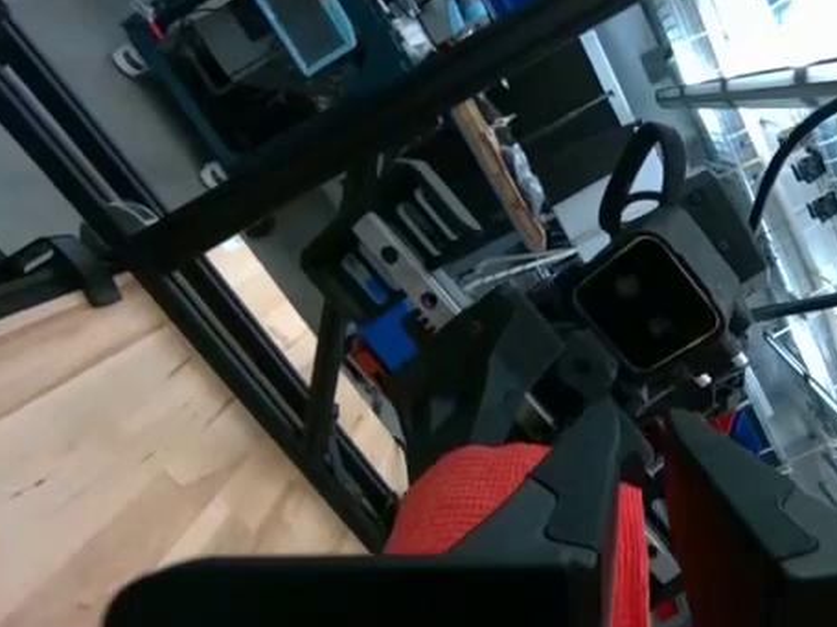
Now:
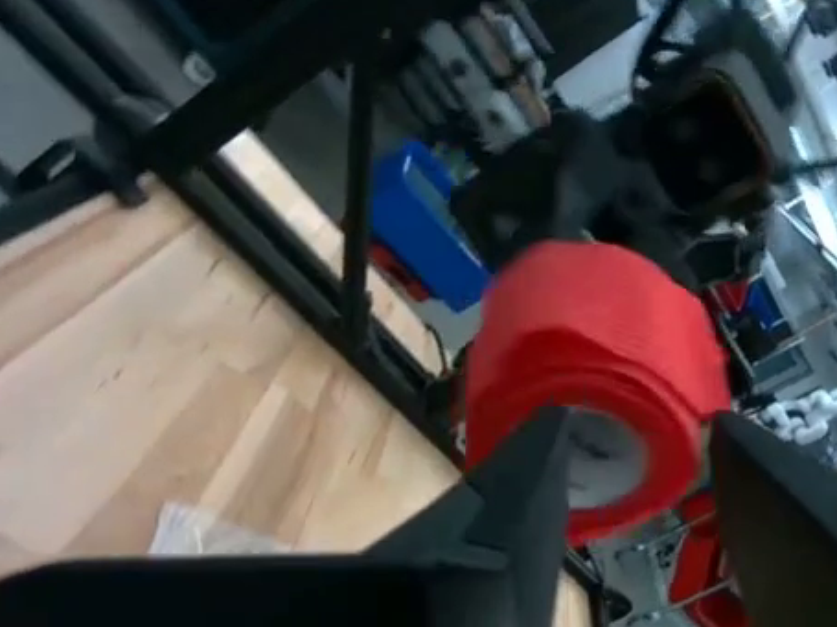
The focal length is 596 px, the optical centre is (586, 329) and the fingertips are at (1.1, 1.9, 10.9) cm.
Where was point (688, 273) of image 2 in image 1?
[655, 420]
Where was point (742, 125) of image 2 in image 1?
[684, 283]
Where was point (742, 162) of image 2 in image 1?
[690, 319]
